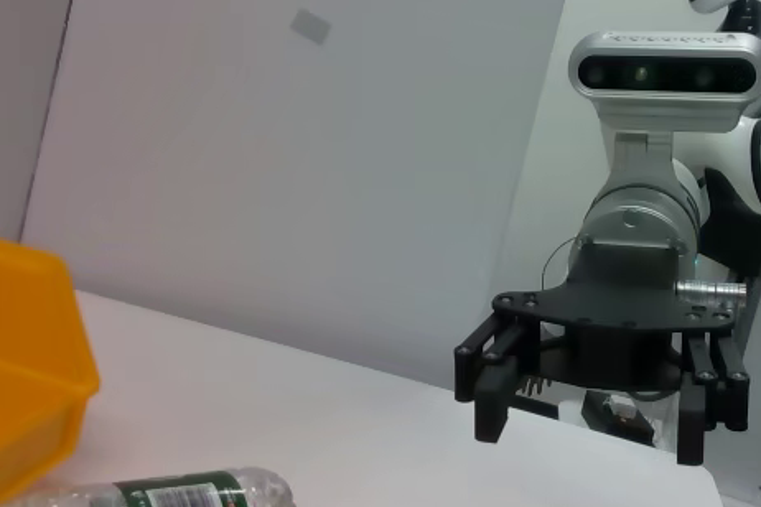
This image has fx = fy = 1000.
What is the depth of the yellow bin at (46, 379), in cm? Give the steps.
Real size ≈ 10.9 cm
Edges: (46, 254), (46, 473)
Size in the image = 473 − 254 = 219 px
Depth = focal length × real size / size in the image = 1000 × 10.9 / 219 = 49.8 cm
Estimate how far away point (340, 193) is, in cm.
88.8
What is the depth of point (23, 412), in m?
0.52
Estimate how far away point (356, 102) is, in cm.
88.0
